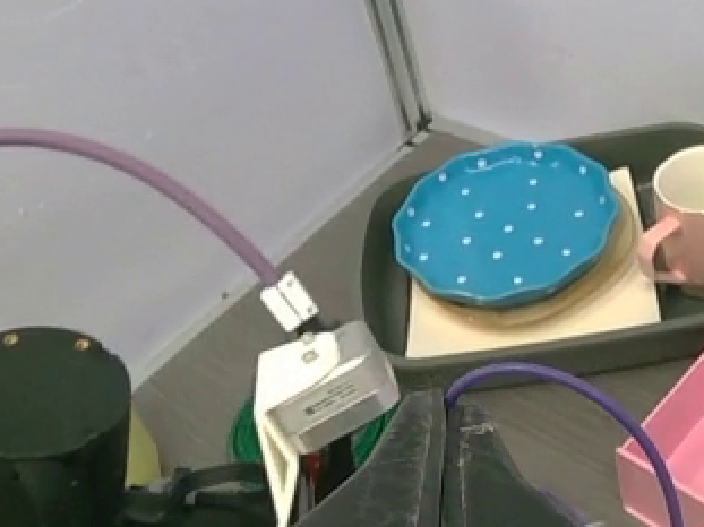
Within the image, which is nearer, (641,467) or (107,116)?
(641,467)

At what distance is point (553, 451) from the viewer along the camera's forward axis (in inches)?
26.10

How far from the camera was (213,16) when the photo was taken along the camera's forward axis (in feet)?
2.80

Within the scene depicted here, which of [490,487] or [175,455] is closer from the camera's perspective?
[490,487]

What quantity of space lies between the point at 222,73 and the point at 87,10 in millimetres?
147

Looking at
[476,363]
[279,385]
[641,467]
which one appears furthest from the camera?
[476,363]

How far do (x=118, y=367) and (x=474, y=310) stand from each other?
1.521ft

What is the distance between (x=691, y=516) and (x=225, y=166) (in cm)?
57.2

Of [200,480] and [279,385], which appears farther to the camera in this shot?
[200,480]

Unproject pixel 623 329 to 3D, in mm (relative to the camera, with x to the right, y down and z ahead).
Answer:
(205, 49, 650)

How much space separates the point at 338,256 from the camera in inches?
35.43

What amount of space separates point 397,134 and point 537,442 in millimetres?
500

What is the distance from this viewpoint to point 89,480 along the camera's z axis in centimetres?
28.8

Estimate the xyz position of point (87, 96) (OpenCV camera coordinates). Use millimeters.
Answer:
(-223, -142, 795)

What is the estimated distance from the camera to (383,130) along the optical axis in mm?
1055

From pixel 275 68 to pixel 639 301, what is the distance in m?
0.44

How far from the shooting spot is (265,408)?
30.5 centimetres

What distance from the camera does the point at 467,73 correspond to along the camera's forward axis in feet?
3.20

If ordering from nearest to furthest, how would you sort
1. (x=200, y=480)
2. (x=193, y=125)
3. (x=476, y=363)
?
(x=200, y=480) < (x=476, y=363) < (x=193, y=125)

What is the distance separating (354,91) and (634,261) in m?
0.41

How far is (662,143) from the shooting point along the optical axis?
801 millimetres

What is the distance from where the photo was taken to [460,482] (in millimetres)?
99

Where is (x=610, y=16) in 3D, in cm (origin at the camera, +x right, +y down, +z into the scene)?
(23.3, -22.3, 78.9)
